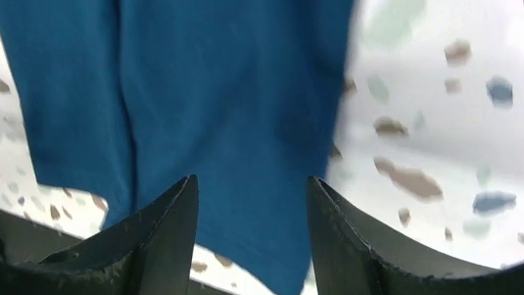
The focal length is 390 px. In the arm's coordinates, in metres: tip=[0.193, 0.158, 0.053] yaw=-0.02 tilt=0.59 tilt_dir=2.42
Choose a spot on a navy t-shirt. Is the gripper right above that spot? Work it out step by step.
Navy t-shirt: pixel (188, 43)
Where the gripper would land: (292, 137)
Offset right in the image: about -0.053 m
Offset up in the image: about 0.039 m
Image right, in the arm's axes = (cos(yaw), sin(yaw)) = (cos(-0.02), sin(-0.02)) = (1.000, -0.020)
Image up, in the arm's axes = (-sin(yaw), cos(yaw)) = (0.020, 1.000)
Move = offset right * image right + offset up * image up = -0.053 * (1.000, -0.020) + 0.039 * (0.020, 1.000) = (-0.052, 0.040) m
New position = tip + move = (0.193, 0.158) + (-0.052, 0.040) = (0.141, 0.198) m
Length of the move = sqrt((-0.052)^2 + 0.040^2) = 0.066 m
Lined up (within 0.02 m)? 0.066 >= 0.02, so no
